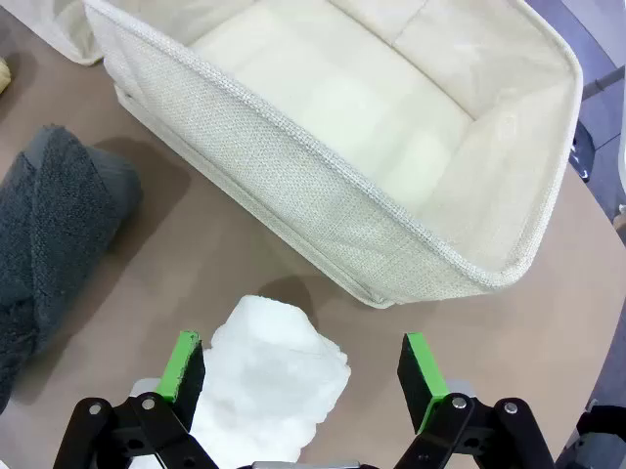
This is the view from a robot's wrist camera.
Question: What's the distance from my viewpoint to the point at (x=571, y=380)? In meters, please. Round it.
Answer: About 0.30 m

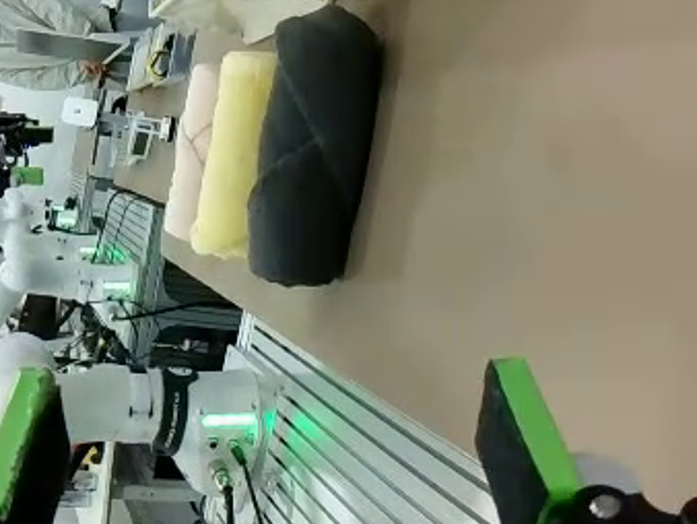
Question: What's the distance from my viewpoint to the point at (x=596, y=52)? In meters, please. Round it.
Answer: About 0.38 m

